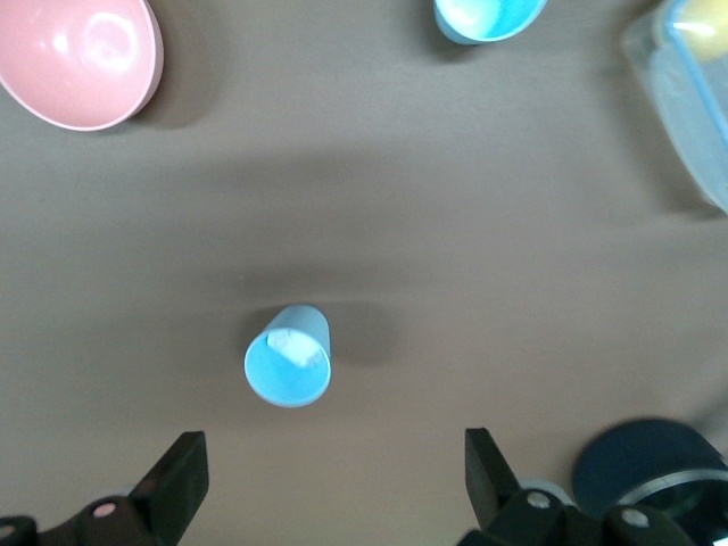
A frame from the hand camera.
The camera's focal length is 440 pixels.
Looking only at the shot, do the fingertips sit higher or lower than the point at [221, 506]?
In the shot, the fingertips appear higher than the point at [221, 506].
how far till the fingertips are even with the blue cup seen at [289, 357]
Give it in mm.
Around 280 millimetres to go.
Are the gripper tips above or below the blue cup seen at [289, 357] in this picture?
The gripper tips appear below the blue cup seen at [289, 357] in the picture.
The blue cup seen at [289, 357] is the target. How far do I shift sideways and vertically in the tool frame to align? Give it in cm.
You'd move 6.5 centimetres left and 5.7 centimetres down.
